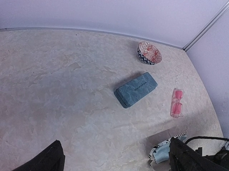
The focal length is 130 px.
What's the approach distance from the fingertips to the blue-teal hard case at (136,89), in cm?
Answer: 28.8 centimeters
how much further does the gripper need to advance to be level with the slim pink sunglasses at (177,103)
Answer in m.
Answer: 0.323 meters
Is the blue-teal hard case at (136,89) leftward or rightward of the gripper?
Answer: right
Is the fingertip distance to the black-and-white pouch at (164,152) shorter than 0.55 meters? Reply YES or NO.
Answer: YES
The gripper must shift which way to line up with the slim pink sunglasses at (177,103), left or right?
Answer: right
